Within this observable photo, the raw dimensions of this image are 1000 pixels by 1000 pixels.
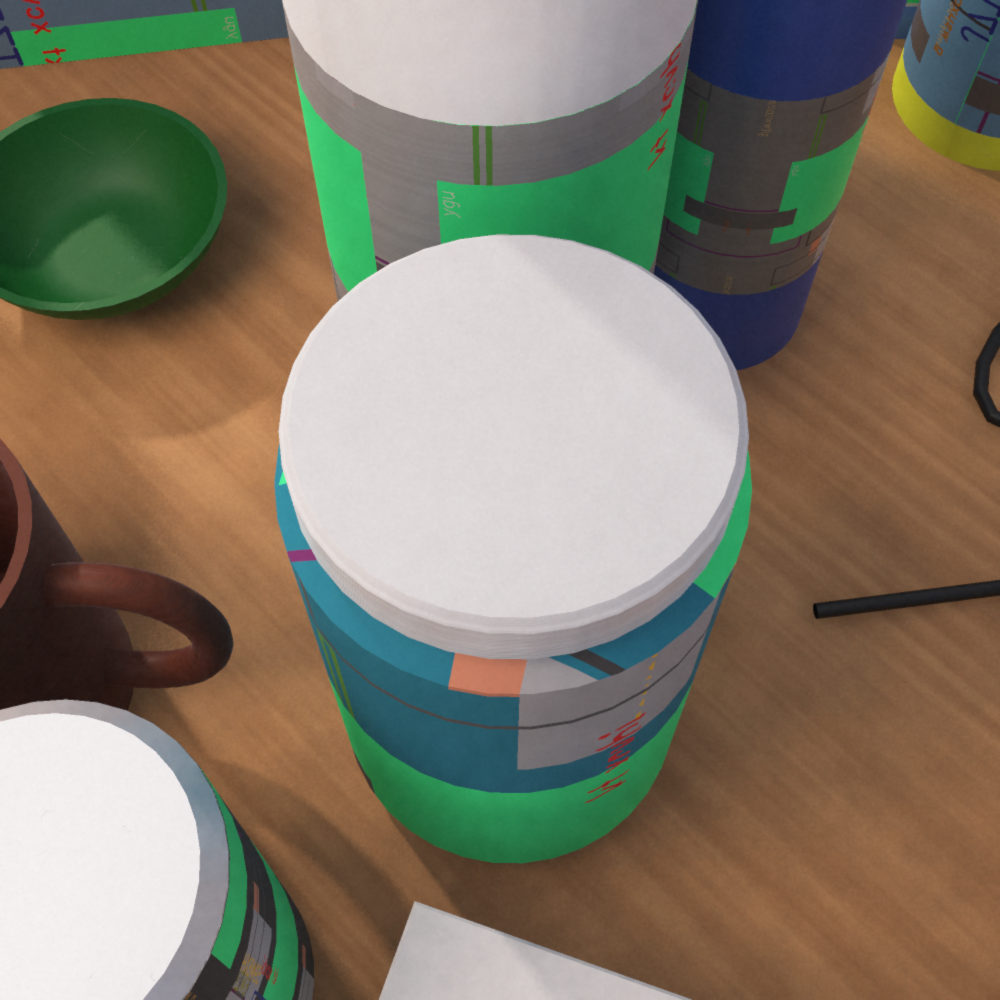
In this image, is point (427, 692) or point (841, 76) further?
point (841, 76)

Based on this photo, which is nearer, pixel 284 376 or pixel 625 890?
pixel 625 890

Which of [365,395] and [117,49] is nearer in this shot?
[365,395]

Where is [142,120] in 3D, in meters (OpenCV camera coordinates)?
(-0.119, -0.127, 0.431)

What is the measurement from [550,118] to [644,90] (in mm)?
23

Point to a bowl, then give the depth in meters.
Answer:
(104,207), 0.438 meters

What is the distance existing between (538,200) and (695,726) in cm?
15.7

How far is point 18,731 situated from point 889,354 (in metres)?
0.293

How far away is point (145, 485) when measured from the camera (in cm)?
39.1

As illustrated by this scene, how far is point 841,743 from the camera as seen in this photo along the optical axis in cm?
35.2

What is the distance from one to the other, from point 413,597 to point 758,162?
0.176m

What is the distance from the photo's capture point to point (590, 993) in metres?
0.271

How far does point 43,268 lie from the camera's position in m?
0.426

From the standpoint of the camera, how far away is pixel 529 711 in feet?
0.750

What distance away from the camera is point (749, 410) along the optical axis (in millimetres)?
403

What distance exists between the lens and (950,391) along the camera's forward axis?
40.7 centimetres

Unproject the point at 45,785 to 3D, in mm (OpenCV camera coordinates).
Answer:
(-78, 49, 223)

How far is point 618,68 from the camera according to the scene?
24.9 centimetres
